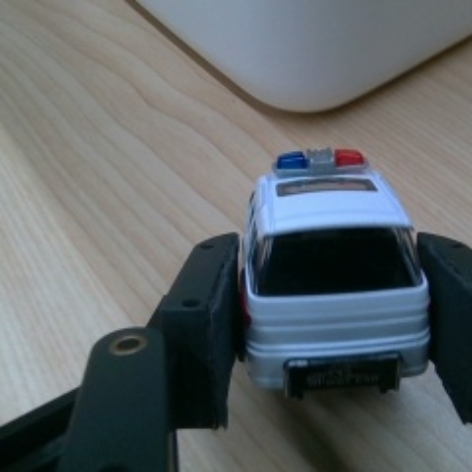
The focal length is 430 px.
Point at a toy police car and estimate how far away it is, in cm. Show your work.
Position in the image: (313, 354)
Opposite edges: (242, 277), (418, 265)
Size in pixels = √((418 - 242)² + (277 - 265)²) = 176 px
Real size ≈ 3.3 cm
Distance = focal length · real size / size in pixels = 430 · 3.3 / 176 = 8.1 cm
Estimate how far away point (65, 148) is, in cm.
16.4
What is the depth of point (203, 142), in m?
0.17
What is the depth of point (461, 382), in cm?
7.5
